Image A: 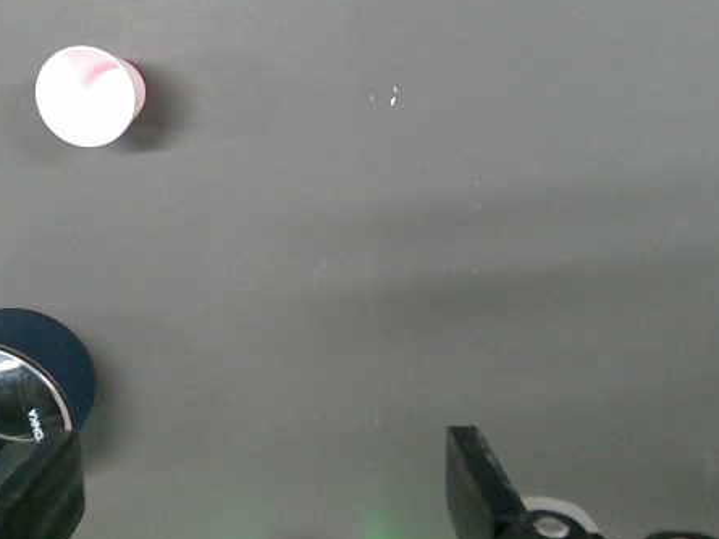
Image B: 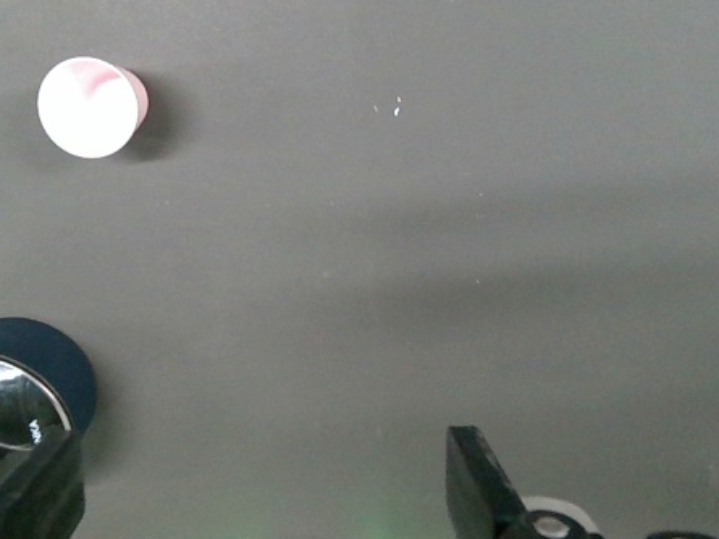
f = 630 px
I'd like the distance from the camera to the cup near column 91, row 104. 19.6 in
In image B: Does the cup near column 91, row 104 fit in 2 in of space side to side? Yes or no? no
